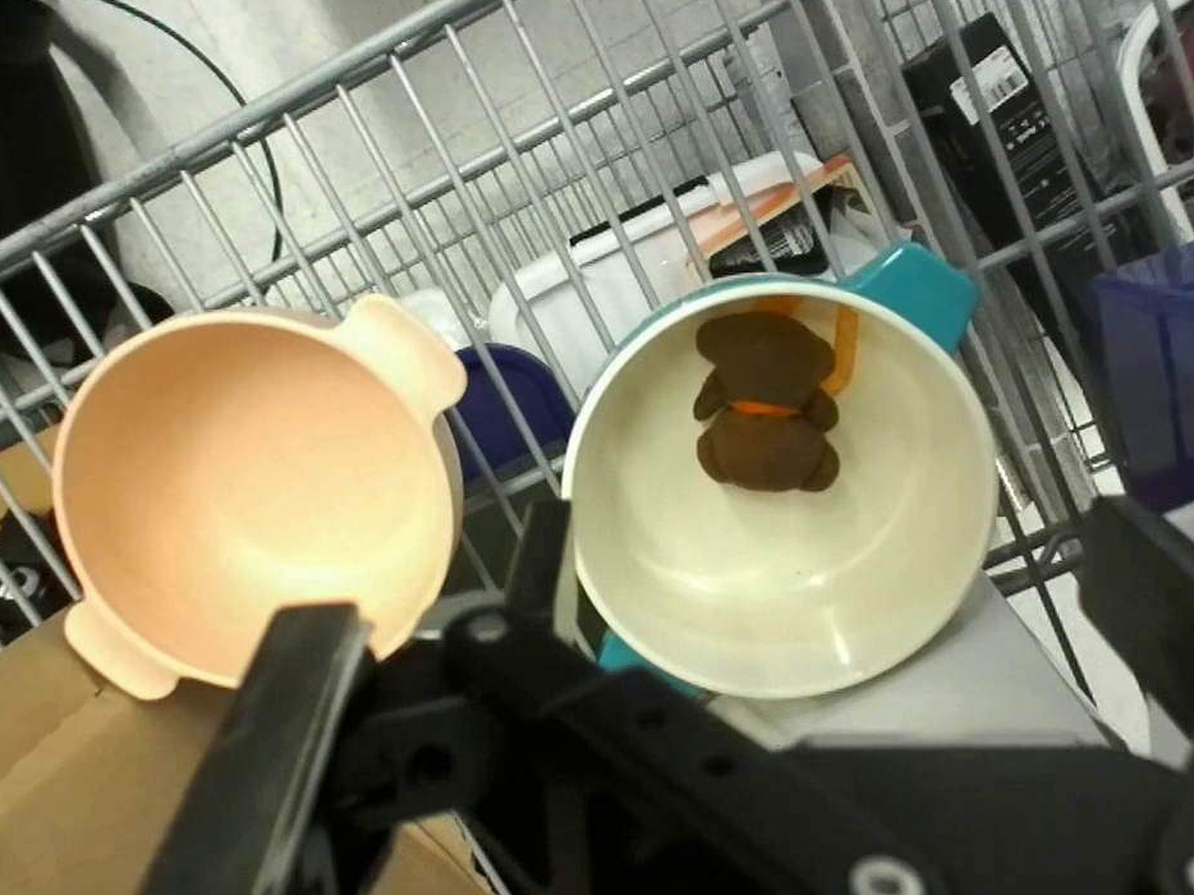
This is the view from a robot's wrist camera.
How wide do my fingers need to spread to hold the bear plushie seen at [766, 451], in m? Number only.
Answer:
0.044
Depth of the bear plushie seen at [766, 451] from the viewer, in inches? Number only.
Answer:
11.6
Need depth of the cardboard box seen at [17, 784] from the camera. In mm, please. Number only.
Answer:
257
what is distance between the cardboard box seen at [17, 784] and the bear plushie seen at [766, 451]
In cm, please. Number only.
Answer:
23.1
